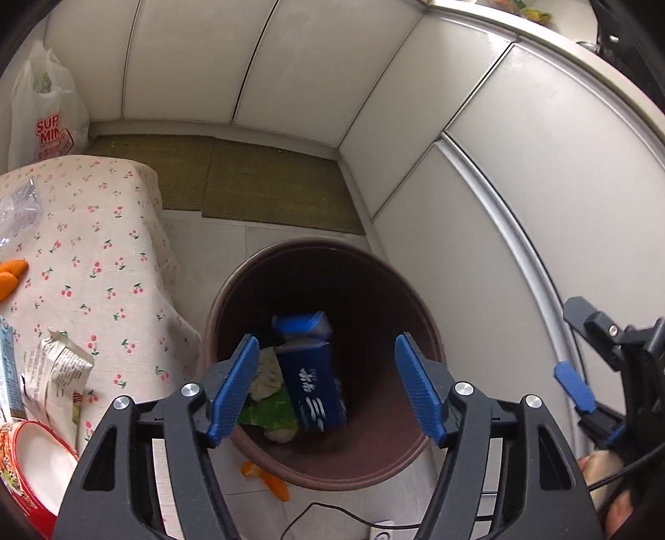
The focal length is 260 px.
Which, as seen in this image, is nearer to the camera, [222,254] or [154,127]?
[222,254]

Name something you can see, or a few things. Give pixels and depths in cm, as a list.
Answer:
- brown bin (419,315): 29.4 cm

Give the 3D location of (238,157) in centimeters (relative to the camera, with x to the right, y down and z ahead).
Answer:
(-29.1, -38.8, 74.0)

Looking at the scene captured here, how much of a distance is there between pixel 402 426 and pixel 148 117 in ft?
3.28

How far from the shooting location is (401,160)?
1.891 feet

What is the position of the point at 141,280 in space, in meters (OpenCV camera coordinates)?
(-0.180, 0.005, 0.200)

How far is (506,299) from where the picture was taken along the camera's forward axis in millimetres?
338

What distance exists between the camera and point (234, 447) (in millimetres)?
346

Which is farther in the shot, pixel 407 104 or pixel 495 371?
pixel 407 104

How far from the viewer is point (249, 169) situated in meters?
0.73

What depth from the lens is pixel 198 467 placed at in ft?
0.14

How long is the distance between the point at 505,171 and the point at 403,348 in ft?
1.35

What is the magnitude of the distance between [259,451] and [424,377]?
13.7cm

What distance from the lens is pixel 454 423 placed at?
0.06 m

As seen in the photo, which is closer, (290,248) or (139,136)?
(290,248)

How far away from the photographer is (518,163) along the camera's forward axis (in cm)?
30.6

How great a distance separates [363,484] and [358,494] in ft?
1.13

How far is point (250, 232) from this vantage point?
0.61 meters
